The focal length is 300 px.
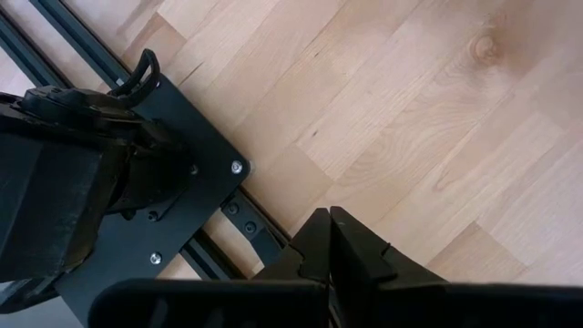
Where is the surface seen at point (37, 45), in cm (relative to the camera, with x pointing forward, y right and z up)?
(30.7, -26.9, 12.9)

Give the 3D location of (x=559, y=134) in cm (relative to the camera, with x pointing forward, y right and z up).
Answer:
(20.5, 18.7, 2.3)

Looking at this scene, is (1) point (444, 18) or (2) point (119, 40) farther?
(2) point (119, 40)

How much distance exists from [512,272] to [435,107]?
13.2 cm

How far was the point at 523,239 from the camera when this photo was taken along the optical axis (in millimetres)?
210

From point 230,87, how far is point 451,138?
7.30 inches

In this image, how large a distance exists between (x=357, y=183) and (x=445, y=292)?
0.670ft

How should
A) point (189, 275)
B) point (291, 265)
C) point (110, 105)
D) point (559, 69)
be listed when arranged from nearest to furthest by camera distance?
point (291, 265) → point (110, 105) → point (559, 69) → point (189, 275)

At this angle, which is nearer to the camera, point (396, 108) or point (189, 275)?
point (396, 108)

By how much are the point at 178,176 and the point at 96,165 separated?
0.343ft

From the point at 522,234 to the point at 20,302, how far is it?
1.485ft

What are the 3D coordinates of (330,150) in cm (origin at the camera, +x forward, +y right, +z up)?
(24.1, 2.9, 1.4)

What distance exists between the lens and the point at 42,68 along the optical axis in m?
0.284

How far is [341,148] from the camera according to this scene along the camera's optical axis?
23.9cm

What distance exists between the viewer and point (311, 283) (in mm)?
36

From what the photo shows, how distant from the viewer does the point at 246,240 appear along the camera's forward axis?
0.255 metres

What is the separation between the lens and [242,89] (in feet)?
0.849

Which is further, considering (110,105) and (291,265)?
(110,105)

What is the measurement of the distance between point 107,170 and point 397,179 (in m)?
0.192

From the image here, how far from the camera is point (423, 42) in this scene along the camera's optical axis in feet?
0.743

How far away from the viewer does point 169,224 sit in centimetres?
24.4

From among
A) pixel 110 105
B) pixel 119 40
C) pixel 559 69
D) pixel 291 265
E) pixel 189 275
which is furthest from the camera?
pixel 119 40

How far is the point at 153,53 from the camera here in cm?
26.6
